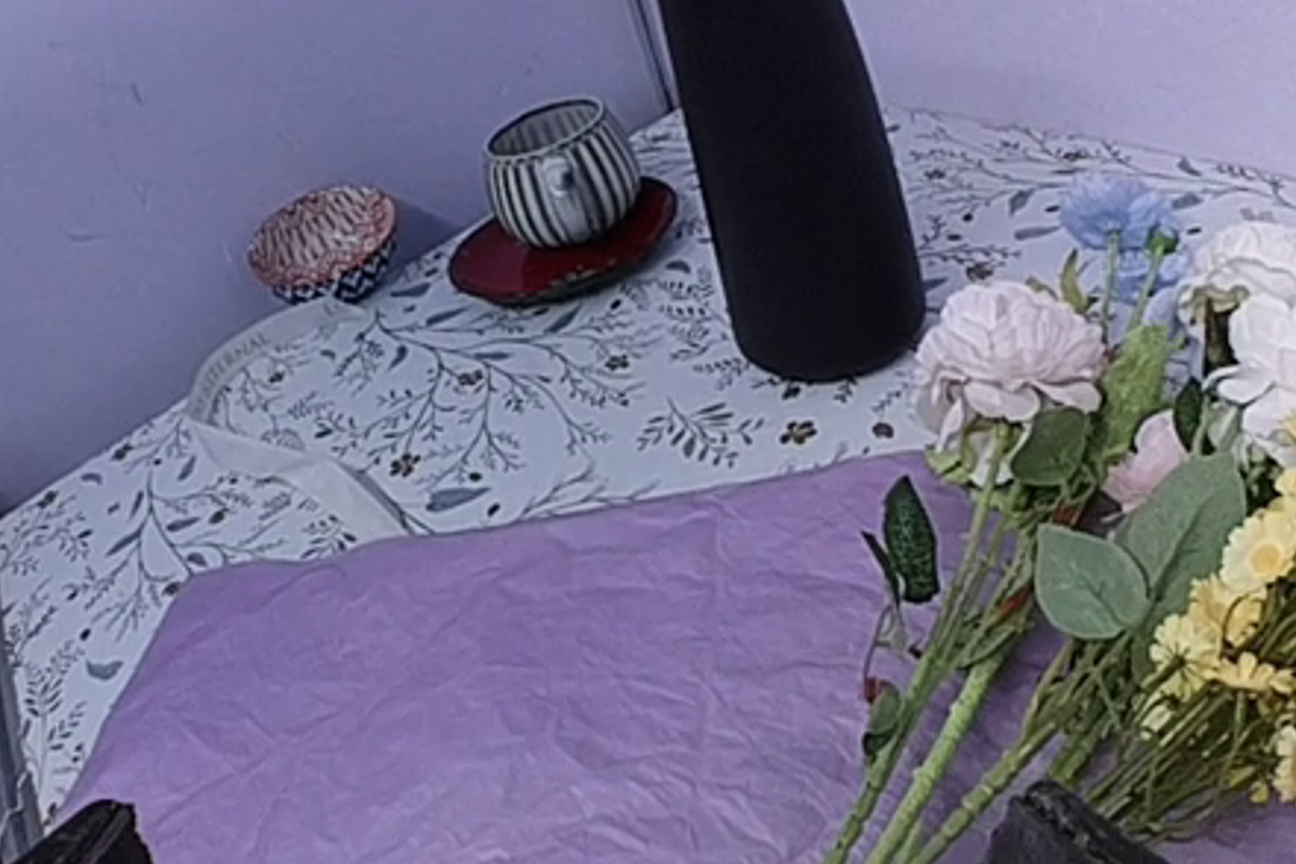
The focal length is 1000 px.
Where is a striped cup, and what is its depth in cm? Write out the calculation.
Location: (565, 171)
Edges: (493, 202), (629, 147)
Apparent size = sqrt((629 - 493)**2 + (202 - 147)**2) = 147 px
Physical size ~ 9.4 cm
Depth = focal length * physical size / apparent size = 1000 * 9.4 / 147 = 63.9 cm
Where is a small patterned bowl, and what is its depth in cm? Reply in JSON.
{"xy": [324, 245], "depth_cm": 72.4}
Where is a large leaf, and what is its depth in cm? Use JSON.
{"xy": [1094, 598], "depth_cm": 25.1}
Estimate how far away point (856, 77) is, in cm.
40.6
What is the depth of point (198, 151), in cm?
70.2
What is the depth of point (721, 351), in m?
0.516
